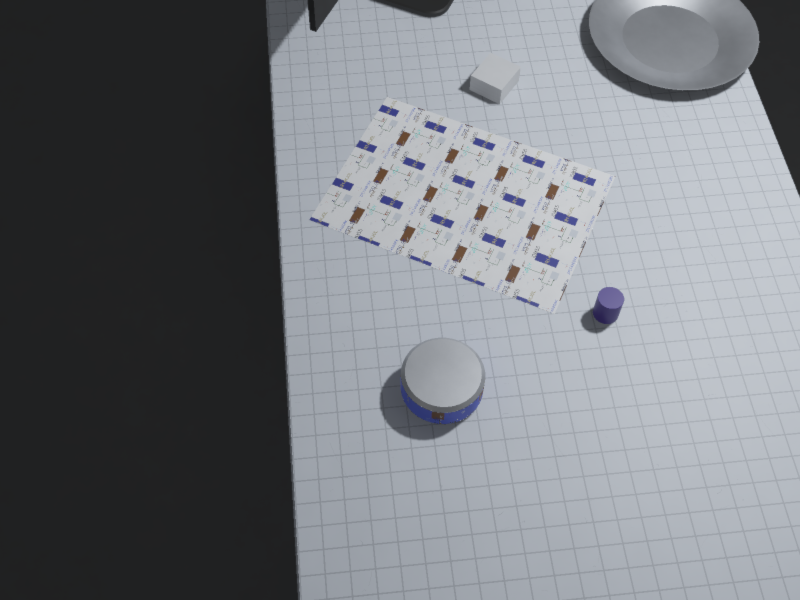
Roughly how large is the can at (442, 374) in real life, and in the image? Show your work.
Actual size ≈ 8.7 cm
Edges: (442, 338), (442, 423)
Size in pixels = 423 - 338 = 85 px
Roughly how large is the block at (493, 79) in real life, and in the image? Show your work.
Actual size ≈ 5.3 cm
Edges: (485, 97), (504, 59)
Size in pixels = sqrt((504 - 485)^2 + (97 - 59)^2) = 42 px
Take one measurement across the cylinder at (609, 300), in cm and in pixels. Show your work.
Actual size ≈ 3.8 cm
Edges: (602, 322), (614, 288)
Size in pixels = sqrt((614 - 602)^2 + (322 - 288)^2) = 36 px
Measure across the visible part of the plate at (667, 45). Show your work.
Actual size ≈ 20.7 cm
Edges: (595, 45), (758, 45)
Size in pixels = 758 - 595 = 163 px
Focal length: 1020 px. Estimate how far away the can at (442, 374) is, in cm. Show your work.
Depth = focal length * actual size / size in pixels = 1020 * 8.7 / 85 = 104.4 cm
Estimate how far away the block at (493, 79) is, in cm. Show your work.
Depth = focal length * actual size / size in pixels = 1020 * 5.3 / 42 = 128.7 cm
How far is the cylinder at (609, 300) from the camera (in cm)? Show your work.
Depth = focal length * actual size / size in pixels = 1020 * 3.8 / 36 = 107.7 cm
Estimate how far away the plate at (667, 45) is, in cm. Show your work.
Depth = focal length * actual size / size in pixels = 1020 * 20.7 / 163 = 129.5 cm
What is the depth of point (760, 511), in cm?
98.0
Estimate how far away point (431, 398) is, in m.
1.00
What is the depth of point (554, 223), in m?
1.16
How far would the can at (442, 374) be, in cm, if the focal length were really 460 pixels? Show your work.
Depth = focal length * actual size / size in pixels = 460 * 8.7 / 85 = 47.1 cm
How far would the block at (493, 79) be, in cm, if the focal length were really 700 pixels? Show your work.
Depth = focal length * actual size / size in pixels = 700 * 5.3 / 42 = 88.3 cm
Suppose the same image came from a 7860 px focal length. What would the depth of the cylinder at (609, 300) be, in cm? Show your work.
Depth = focal length * actual size / size in pixels = 7860 * 3.8 / 36 = 829.7 cm
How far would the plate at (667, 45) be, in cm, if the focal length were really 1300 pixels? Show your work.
Depth = focal length * actual size / size in pixels = 1300 * 20.7 / 163 = 165.1 cm
